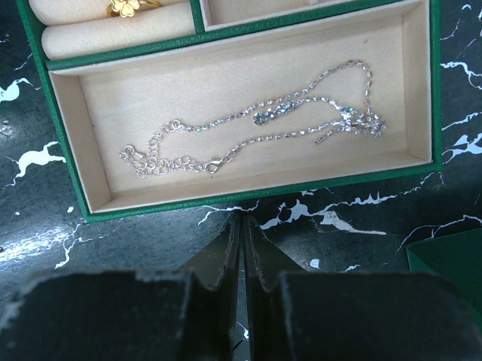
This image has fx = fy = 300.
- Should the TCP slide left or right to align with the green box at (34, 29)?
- left
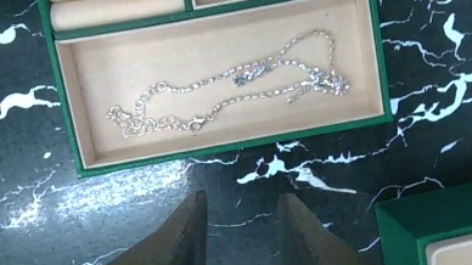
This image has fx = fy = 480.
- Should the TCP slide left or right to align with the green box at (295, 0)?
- right
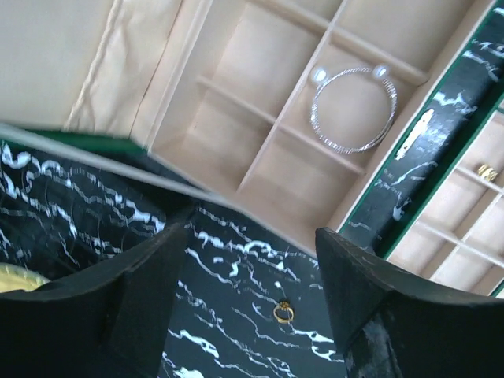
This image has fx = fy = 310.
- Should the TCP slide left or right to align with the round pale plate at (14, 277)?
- left
